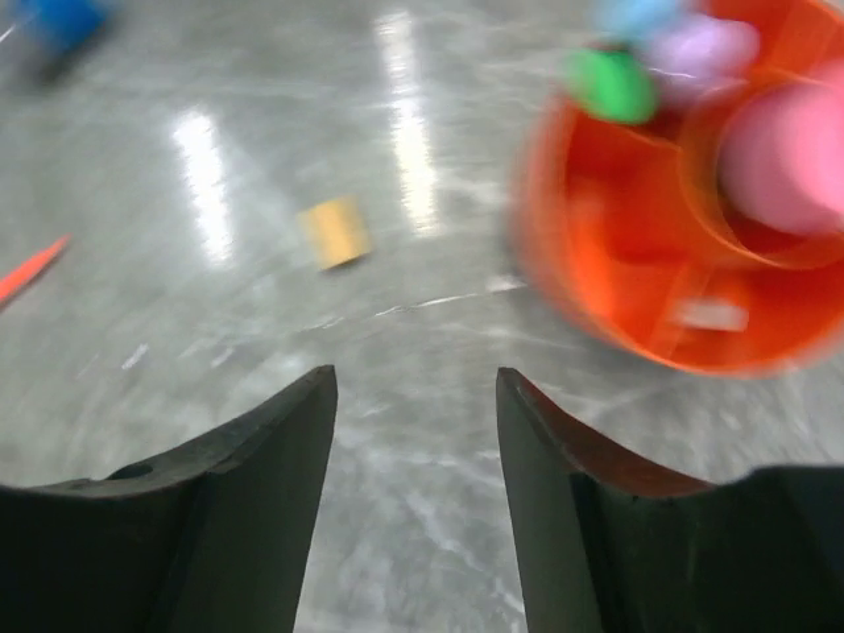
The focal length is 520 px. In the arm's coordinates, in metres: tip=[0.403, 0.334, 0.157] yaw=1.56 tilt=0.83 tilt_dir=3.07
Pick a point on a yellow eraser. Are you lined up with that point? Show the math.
Yellow eraser: at (332, 223)
Where the gripper would land if lowered straight down: (407, 333)
Error right in the image ≈ -0.039 m
Error up in the image ≈ 0.059 m
Image right, in the arm's axes = (cos(yaw), sin(yaw)) = (cos(1.56), sin(1.56)) = (0.011, 1.000)
Image up, in the arm's axes = (-sin(yaw), cos(yaw)) = (-1.000, 0.011)
Move = error right × image right + error up × image up = -0.039 × (0.011, 1.000) + 0.059 × (-1.000, 0.011) = (-0.059, -0.038) m
Goal = tip + move = (0.403, 0.334) + (-0.059, -0.038) = (0.344, 0.296) m
Length of the move = √((-0.059)² + (-0.038)²) = 0.070 m
Lined up (within 0.02 m)? 0.070 ≥ 0.02, so no
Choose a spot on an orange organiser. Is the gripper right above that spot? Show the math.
Orange organiser: at (631, 243)
Where the gripper would land if lowered straight down: (407, 333)
Error right in the image ≈ 0.102 m
Error up in the image ≈ 0.045 m
Image right, in the arm's axes = (cos(yaw), sin(yaw)) = (cos(1.56), sin(1.56)) = (0.011, 1.000)
Image up, in the arm's axes = (-sin(yaw), cos(yaw)) = (-1.000, 0.011)
Move = error right × image right + error up × image up = 0.102 × (0.011, 1.000) + 0.045 × (-1.000, 0.011) = (-0.044, 0.102) m
Goal = tip + move = (0.403, 0.334) + (-0.044, 0.102) = (0.359, 0.436) m
Length of the move = √((-0.044)² + 0.102²) = 0.111 m
Lined up (within 0.02 m)? 0.111 ≥ 0.02, so no
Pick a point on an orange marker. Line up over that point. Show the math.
Orange marker: at (36, 264)
Where the gripper would land if lowered straight down: (407, 333)
Error right in the image ≈ -0.196 m
Error up in the image ≈ 0.038 m
Image right, in the arm's axes = (cos(yaw), sin(yaw)) = (cos(1.56), sin(1.56)) = (0.011, 1.000)
Image up, in the arm's axes = (-sin(yaw), cos(yaw)) = (-1.000, 0.011)
Move = error right × image right + error up × image up = -0.196 × (0.011, 1.000) + 0.038 × (-1.000, 0.011) = (-0.040, -0.196) m
Goal = tip + move = (0.403, 0.334) + (-0.040, -0.196) = (0.363, 0.138) m
Length of the move = √((-0.040)² + (-0.196)²) = 0.200 m
Lined up before the move (within 0.02 m)? 0.200 ≥ 0.02, so no
